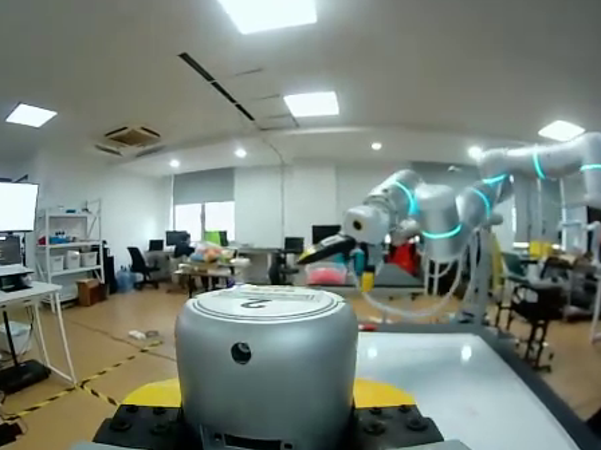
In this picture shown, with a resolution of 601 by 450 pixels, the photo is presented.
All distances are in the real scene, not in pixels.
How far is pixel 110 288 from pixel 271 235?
309.8 cm

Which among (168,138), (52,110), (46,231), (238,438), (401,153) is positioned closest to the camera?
(238,438)

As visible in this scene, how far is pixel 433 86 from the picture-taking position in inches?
102.01

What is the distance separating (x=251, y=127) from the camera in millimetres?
3986

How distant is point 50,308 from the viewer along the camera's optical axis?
280.3 cm

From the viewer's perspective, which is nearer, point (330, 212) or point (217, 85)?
point (217, 85)

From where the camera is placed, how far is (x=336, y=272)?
1.697 meters

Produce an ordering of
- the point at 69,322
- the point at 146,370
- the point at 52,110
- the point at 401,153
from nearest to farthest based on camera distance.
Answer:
the point at 146,370
the point at 52,110
the point at 69,322
the point at 401,153

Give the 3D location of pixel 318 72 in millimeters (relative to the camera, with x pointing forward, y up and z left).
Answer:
(2559, 1532, -210)

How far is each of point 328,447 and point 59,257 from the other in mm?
4657

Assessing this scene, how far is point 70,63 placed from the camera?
157.8 centimetres

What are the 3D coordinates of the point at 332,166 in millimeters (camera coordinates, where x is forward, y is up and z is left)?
(4988, 1044, -568)

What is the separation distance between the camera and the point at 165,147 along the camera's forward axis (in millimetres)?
4357

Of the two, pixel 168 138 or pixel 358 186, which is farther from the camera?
pixel 358 186

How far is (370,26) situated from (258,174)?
12.314ft

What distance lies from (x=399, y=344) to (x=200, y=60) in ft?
8.599

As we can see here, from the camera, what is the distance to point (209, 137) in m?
4.223

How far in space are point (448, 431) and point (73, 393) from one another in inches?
82.74

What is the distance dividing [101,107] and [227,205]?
3108 mm

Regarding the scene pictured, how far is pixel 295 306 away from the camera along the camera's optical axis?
7.4 centimetres

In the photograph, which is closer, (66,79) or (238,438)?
(238,438)

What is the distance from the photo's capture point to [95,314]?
2.896 meters

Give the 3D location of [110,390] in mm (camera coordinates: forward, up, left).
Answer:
(1349, -1088, 1267)
